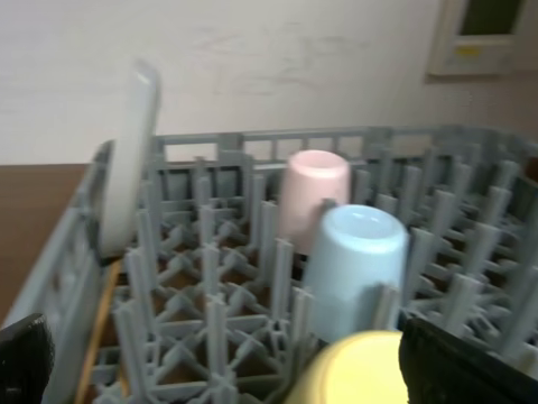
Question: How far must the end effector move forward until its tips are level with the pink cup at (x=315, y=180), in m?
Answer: About 0.231m.

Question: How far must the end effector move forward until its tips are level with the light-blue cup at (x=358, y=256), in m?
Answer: About 0.124m.

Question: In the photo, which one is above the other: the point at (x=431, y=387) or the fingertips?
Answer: The fingertips.

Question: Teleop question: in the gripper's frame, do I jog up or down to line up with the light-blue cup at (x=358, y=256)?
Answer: Down.

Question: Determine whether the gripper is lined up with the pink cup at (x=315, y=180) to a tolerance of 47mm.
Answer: No.

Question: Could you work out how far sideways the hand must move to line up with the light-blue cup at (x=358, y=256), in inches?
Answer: 3.3in right.

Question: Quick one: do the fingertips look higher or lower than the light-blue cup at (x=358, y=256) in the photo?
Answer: Lower.

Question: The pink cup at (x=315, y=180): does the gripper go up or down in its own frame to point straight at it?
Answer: Down.

